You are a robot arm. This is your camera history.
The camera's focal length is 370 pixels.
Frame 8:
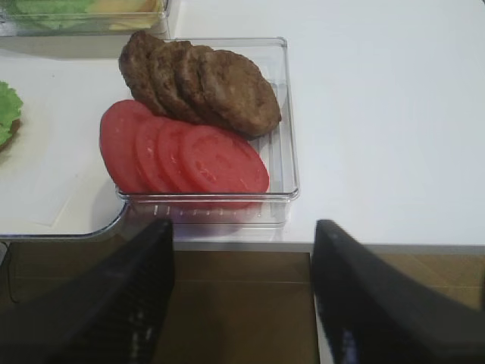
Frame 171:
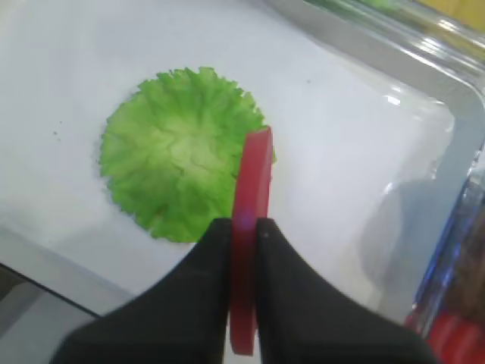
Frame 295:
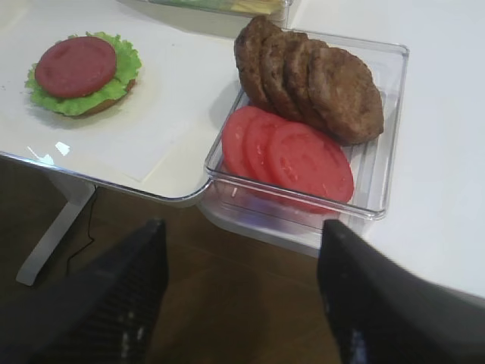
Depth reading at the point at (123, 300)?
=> 9.5 cm
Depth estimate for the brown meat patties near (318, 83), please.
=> 30.1 cm
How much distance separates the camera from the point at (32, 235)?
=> 117.0 cm
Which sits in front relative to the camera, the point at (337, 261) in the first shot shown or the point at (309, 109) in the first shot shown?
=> the point at (337, 261) in the first shot shown
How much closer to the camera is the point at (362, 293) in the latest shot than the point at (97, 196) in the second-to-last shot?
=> 16.8 cm
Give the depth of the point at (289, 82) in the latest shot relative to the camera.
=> 30.8 cm
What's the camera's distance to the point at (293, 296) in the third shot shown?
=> 104.5 cm
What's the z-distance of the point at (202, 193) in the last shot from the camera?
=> 29.2 cm
